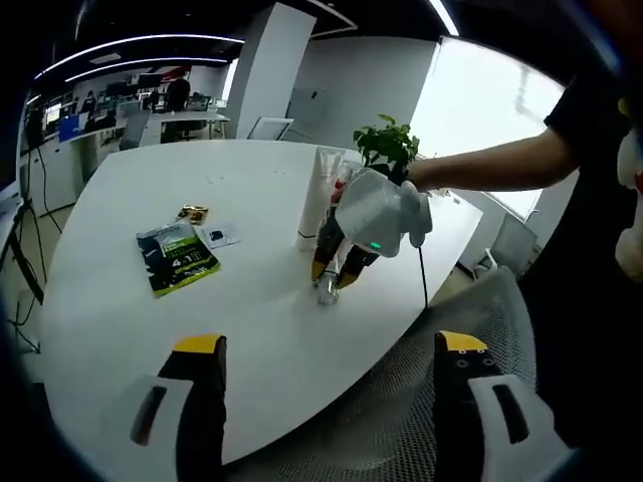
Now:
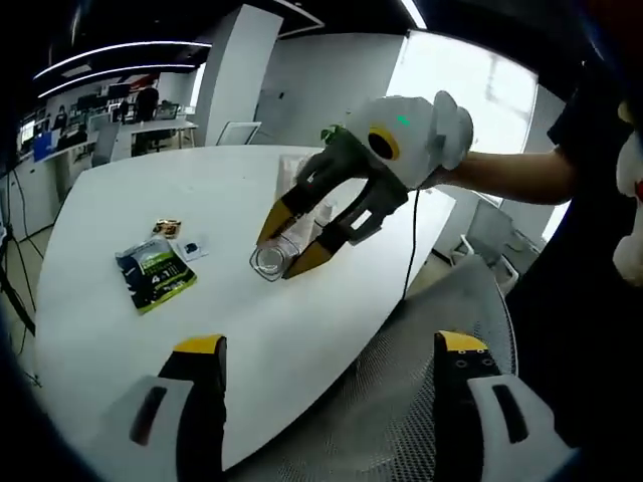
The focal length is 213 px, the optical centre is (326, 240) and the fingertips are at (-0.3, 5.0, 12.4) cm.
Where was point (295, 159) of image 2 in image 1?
[332, 153]
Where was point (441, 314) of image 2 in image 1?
[464, 324]
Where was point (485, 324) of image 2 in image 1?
[511, 334]
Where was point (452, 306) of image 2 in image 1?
[476, 316]
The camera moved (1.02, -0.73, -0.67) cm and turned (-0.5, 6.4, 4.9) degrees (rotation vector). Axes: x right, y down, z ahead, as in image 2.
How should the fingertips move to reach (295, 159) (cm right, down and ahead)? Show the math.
Match in image 1: (332, 153)
Lens distortion: small
Without the rotation = (332, 153) rotated by (0.5, -6.4, -4.9) degrees = (301, 151)
Disparity in y = 151 − 159 = -8 px, too small to triangulate
Estimated depth ≈ 31.3 cm
Right of the camera ≈ -4.7 cm
Down from the camera ≈ -12.6 cm
Offset = (right, down, depth) − fingertips = (-4.7, -12.6, 31.3) − (-0.3, 5.0, 12.4) = (-4.4, -17.6, 18.9) cm
If I closed now, would that point be between the fingertips? no
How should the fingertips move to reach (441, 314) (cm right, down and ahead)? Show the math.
Match in image 1: (464, 324)
Lens distortion: too large to triangulate
Estimated depth ≈ 26.5 cm
Right of the camera ≈ 17.0 cm
Down from the camera ≈ 11.0 cm
Offset = (right, down, depth) − fingertips = (17.0, 11.0, 26.5) − (-0.3, 5.0, 12.4) = (17.3, 6.0, 14.1) cm
If I closed now, would that point be between the fingertips? no
